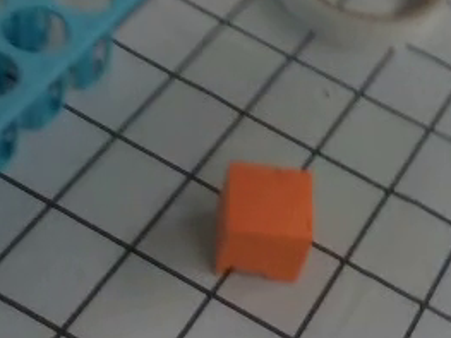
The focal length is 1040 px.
Prompt: Quick check: the orange cube @ (264, 223) wider than 0.019m?
a) Yes
b) No
Response: a

Prompt: How far back from the lens is the orange cube @ (264, 223)?
a) 0.596m
b) 0.414m
Response: b

